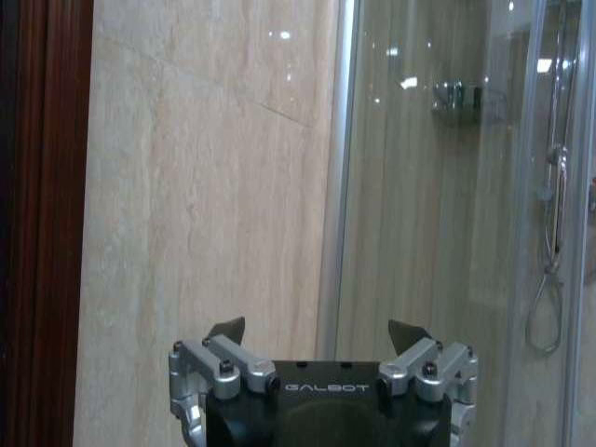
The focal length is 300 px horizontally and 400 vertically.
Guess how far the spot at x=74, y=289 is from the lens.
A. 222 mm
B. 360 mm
B.
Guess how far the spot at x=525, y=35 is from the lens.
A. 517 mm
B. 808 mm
A.
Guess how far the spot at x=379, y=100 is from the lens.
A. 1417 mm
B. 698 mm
B.
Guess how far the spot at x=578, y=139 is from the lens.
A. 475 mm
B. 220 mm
A.
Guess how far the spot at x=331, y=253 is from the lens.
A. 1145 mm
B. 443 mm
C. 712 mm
C.
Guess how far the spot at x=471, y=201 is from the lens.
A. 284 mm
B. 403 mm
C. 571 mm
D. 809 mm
C.
